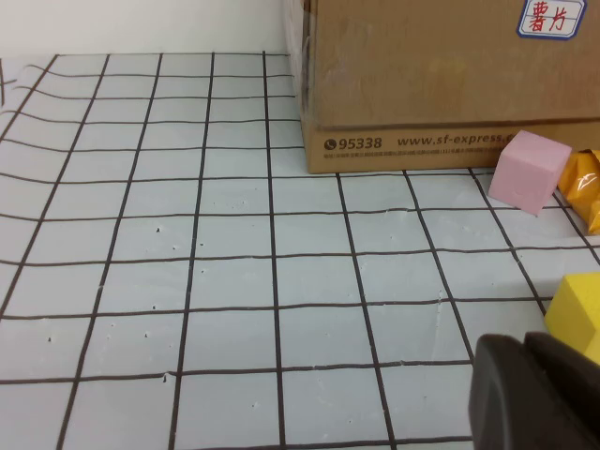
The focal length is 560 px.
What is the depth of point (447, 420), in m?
0.261
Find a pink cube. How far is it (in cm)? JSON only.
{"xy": [532, 161], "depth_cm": 35.7}
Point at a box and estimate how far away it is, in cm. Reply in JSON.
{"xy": [407, 83], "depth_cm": 35.5}
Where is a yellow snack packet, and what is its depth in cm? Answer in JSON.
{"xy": [579, 178], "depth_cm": 37.1}
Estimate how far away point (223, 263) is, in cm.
33.5
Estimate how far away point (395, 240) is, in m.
0.353
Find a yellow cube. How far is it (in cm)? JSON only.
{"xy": [574, 313], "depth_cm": 27.6}
